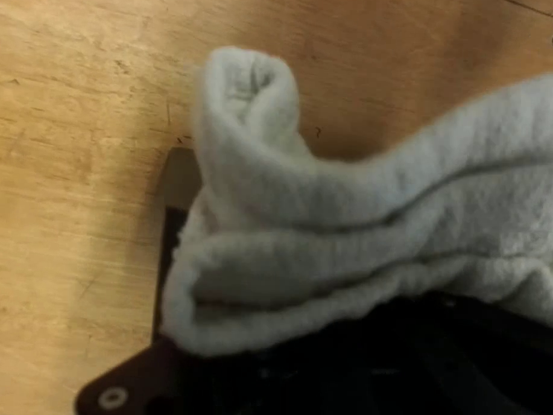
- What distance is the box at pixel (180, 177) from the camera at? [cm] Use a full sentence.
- The box at pixel (180, 177) is at a depth of 23.0 cm.
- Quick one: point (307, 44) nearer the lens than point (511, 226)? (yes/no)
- no
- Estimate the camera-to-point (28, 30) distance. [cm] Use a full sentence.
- The z-distance from the camera to point (28, 30) is 20.6 cm.
